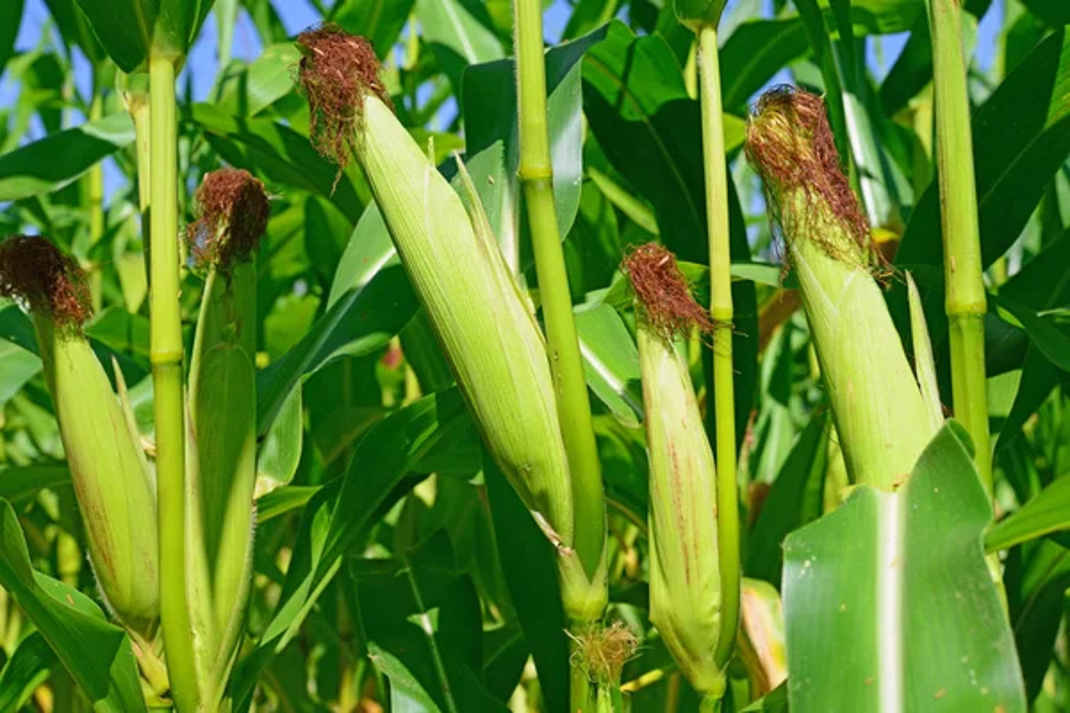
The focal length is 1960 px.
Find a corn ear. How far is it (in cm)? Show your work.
Pixel: (225, 410)
Opposite edges: (214, 699), (230, 170)
Size in pixels = √((230 - 214)² + (699 - 170)²) = 529 px
Physical size ≈ 27.3 cm
Distance = focal length · physical size / size in pixels = 1960 · 27.3 / 529 = 101.1 cm
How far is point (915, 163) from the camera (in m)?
1.530
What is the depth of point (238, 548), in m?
0.996
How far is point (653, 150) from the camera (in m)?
1.258
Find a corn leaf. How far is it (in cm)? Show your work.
Pixel: (350, 516)
Opposite edges: (236, 697), (450, 391)
Size in pixels = √((450 - 236)² + (697 - 391)²) = 373 px
Physical size ≈ 20.6 cm
Distance = focal length · physical size / size in pixels = 1960 · 20.6 / 373 = 108.2 cm
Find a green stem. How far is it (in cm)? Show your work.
Pixel: (719, 339)
Opposite edges: (708, 24), (730, 655)
Size in pixels = √((730 - 708)² + (655 - 24)²) = 631 px
Physical size ≈ 30.5 cm
Distance = focal length · physical size / size in pixels = 1960 · 30.5 / 631 = 94.7 cm
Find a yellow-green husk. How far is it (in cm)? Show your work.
Pixel: (680, 514)
Opposite edges: (641, 307), (701, 692)
Size in pixels = √((701 - 641)² + (692 - 307)²) = 390 px
Physical size ≈ 18.5 cm
Distance = focal length · physical size / size in pixels = 1960 · 18.5 / 390 = 93.0 cm
